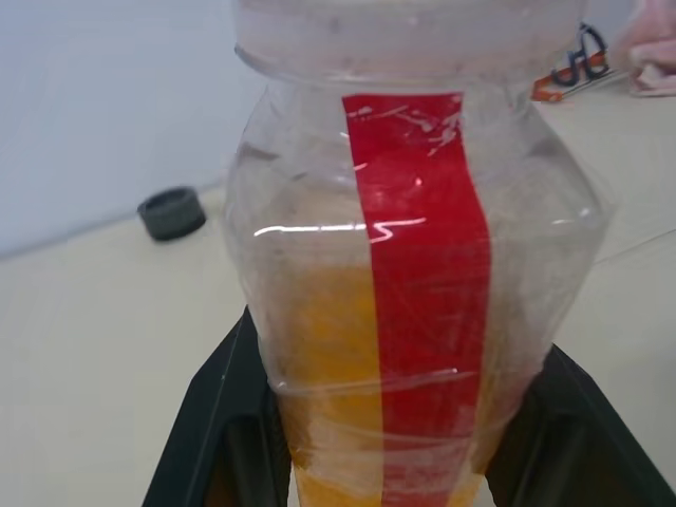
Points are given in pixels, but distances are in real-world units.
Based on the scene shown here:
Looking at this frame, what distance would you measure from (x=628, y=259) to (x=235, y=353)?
0.28 meters

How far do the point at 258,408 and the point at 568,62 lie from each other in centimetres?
69.0

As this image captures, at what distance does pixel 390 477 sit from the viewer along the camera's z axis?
65 mm

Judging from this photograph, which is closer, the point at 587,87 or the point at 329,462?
the point at 329,462

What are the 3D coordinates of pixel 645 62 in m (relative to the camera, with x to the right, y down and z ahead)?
(0.354, -0.225, 0.477)

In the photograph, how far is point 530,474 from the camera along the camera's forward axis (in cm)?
6.5

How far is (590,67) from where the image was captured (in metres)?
0.57

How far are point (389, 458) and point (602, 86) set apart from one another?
2.114 ft

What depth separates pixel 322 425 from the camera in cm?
6.1

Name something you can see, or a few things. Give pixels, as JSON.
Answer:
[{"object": "red label strip", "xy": [417, 276]}]

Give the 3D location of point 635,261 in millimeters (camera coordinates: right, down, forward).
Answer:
(187, 3, 262)

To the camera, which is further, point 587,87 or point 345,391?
point 587,87

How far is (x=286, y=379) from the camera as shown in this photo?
6.2cm

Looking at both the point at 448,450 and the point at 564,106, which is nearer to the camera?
the point at 448,450

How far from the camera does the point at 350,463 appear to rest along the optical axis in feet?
0.21

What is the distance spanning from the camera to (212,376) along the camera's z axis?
0.219ft

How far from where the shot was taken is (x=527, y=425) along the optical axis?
0.211 feet
